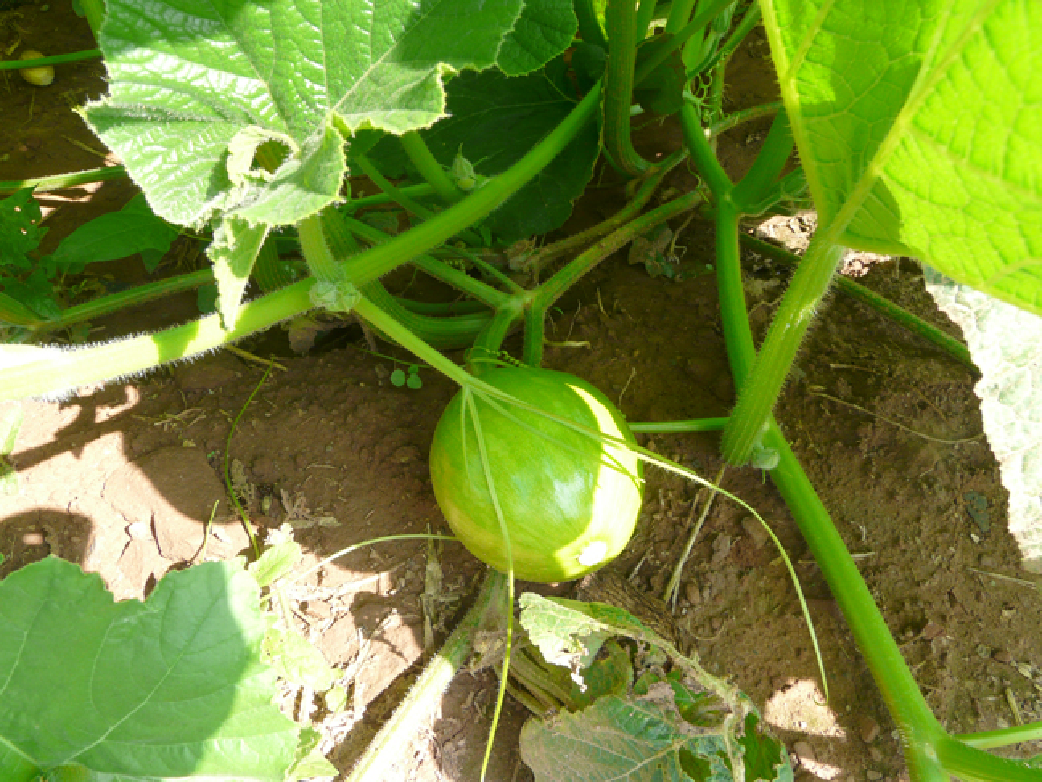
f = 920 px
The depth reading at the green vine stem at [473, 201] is 52.6 centimetres.
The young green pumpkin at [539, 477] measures 13.0 centimetres across.
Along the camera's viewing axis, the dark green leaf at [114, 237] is 59.5 centimetres out.
